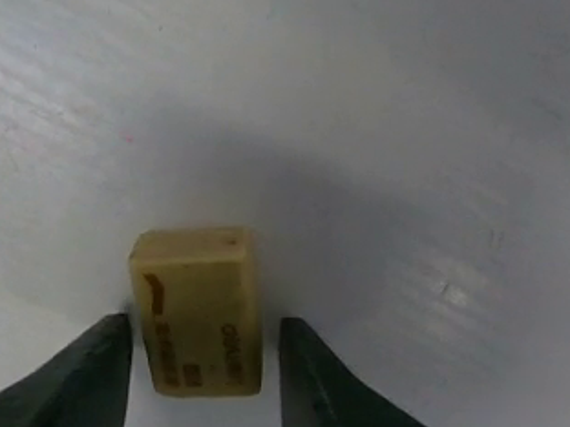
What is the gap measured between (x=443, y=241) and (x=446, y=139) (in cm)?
2.0

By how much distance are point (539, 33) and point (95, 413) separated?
9.4 centimetres

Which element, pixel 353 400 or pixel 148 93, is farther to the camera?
pixel 148 93

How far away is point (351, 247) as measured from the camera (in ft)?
0.452

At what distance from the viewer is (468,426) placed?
0.157 meters

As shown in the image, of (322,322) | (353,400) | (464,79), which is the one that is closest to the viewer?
(353,400)

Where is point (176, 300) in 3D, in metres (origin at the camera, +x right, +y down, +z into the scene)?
(-0.020, 0.016, 0.130)

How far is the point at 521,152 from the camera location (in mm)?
129

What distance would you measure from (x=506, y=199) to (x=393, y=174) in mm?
21

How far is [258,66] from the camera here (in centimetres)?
12.3

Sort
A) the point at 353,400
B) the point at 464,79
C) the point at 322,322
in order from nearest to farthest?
the point at 353,400 → the point at 464,79 → the point at 322,322

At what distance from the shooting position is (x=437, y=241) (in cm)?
13.7

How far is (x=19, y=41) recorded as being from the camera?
0.121 m

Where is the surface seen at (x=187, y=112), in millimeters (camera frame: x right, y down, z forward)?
(-17, -18, 127)

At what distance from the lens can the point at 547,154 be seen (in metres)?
0.129

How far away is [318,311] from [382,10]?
0.194 ft

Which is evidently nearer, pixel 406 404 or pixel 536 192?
pixel 536 192

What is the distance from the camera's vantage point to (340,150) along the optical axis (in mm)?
129

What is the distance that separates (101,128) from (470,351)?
0.085m

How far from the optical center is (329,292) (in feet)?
0.467

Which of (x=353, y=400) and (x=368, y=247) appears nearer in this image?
(x=353, y=400)

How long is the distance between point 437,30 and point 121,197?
0.208ft

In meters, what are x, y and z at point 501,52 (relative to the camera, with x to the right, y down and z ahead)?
(0.035, -0.026, 0.121)
